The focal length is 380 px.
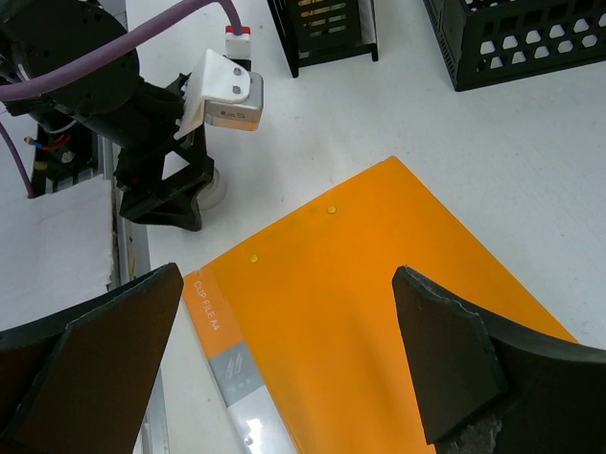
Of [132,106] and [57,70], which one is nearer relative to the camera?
[57,70]

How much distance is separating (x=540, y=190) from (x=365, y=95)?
8.28 inches

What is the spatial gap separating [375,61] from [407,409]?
1.259 feet

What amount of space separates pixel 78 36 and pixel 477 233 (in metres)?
0.319

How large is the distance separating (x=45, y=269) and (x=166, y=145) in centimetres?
25.1

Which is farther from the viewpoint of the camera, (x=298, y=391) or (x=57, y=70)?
(x=298, y=391)

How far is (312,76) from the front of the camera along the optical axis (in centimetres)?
47.2

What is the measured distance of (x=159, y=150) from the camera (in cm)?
30.5

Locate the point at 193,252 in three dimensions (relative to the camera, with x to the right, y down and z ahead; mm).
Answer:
(-114, 26, 388)

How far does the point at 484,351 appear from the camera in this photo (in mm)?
78

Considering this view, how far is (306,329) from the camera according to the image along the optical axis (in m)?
0.310

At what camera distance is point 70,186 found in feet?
1.600

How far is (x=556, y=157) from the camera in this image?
34.3cm

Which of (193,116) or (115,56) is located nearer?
(115,56)

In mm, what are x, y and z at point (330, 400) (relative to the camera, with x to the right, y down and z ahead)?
(21, 131, 279)

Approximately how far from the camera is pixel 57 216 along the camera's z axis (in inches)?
18.22

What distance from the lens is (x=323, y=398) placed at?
28.1cm
